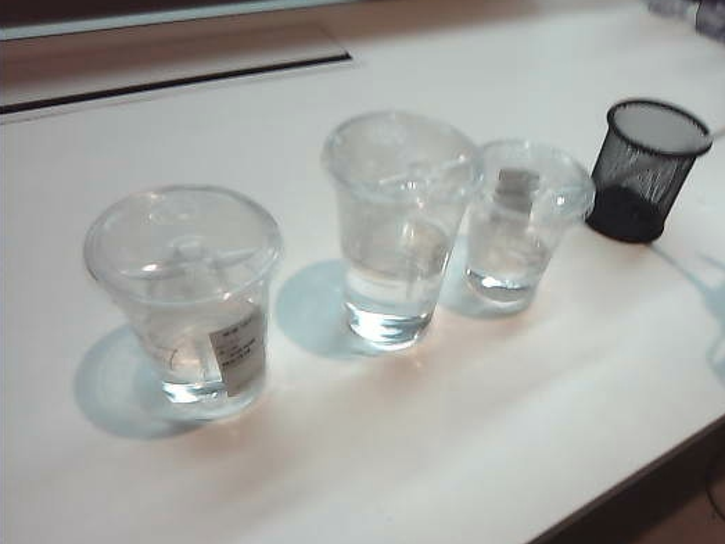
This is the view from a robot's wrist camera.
After a top-bottom mirror of this image, would the labelled cup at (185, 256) sit in the left or right half? Answer in JSON.
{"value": "left"}

If you cut the picture in two and binned the half with the labelled cup, which half, right or left, did you bin? Answer in JSON.
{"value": "left"}

